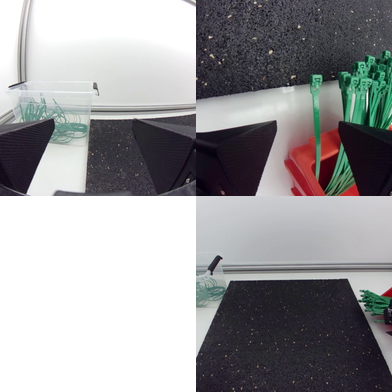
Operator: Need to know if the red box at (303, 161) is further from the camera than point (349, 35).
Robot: no
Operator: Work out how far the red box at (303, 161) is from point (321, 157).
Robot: 19 millimetres
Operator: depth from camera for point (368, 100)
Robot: 106 millimetres
